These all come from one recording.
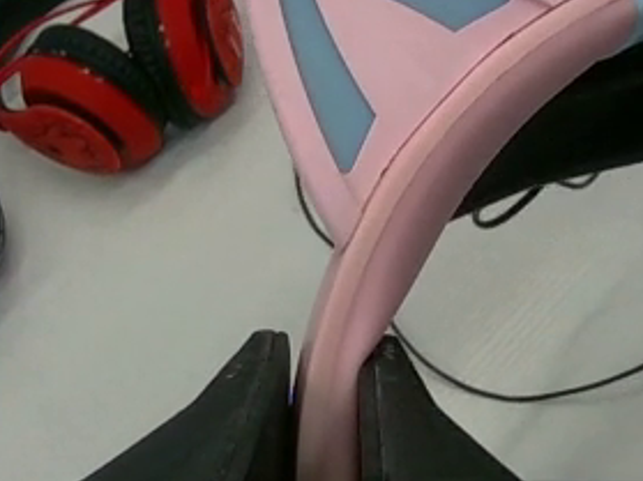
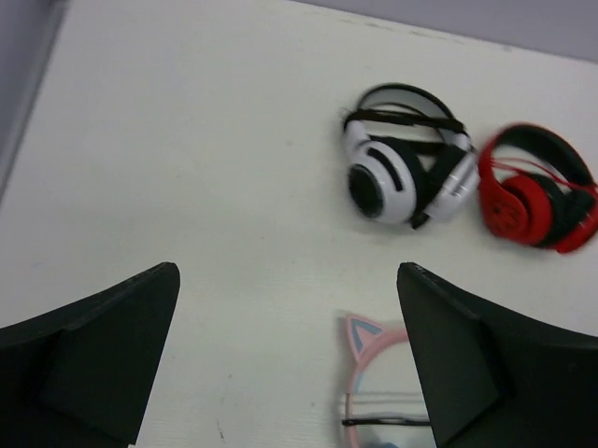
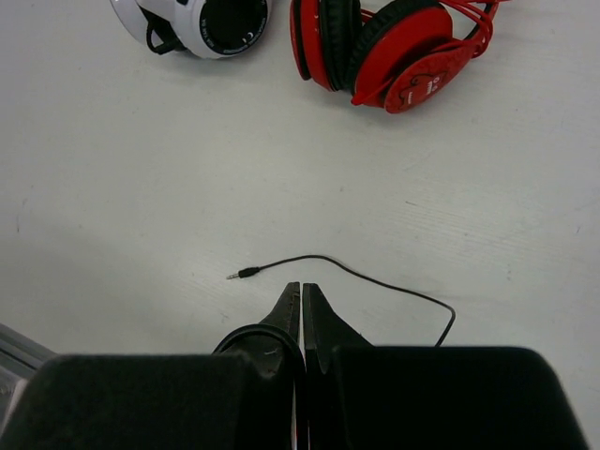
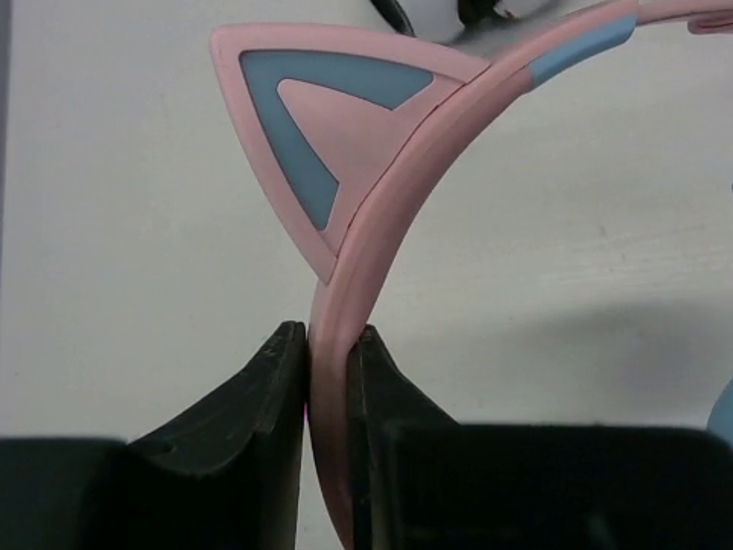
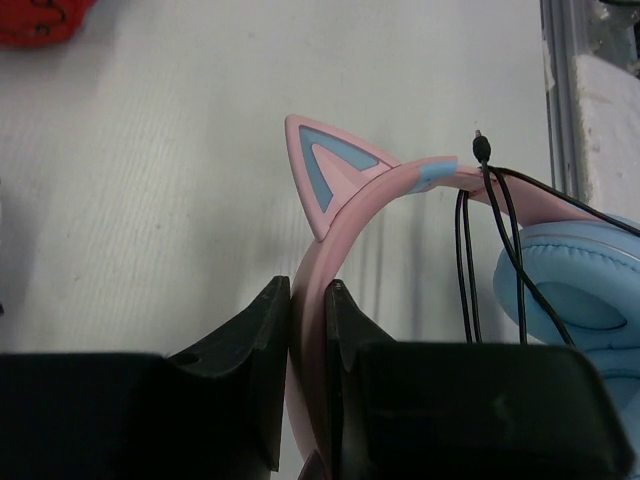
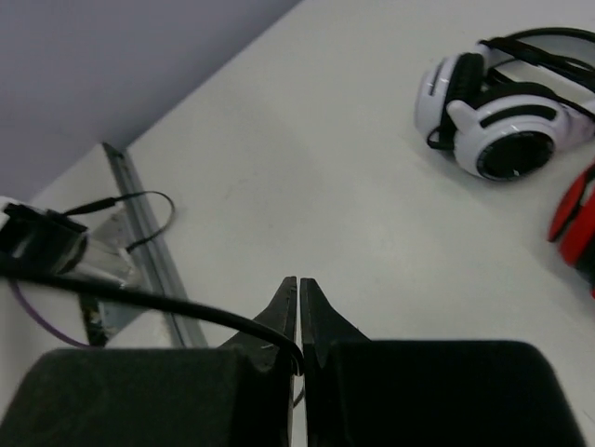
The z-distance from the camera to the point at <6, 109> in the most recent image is 59 cm.
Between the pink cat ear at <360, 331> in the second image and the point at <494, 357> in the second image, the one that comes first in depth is the point at <494, 357> in the second image.
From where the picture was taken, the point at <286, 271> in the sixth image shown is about 44 cm away.
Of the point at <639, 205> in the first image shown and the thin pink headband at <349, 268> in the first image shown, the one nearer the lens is the thin pink headband at <349, 268> in the first image shown.
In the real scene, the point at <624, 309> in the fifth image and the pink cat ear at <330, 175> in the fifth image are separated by 15 cm, point to point.
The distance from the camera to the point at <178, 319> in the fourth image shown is 45 cm.
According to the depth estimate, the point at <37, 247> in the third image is 43 cm from the camera.
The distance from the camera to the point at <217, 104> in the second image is 47 cm.
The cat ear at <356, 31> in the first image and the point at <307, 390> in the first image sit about 5 cm from each other.
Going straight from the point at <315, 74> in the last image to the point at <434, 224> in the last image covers 31 cm.
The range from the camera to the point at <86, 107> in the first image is 48 cm.
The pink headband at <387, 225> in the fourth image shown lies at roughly 13 cm from the camera.
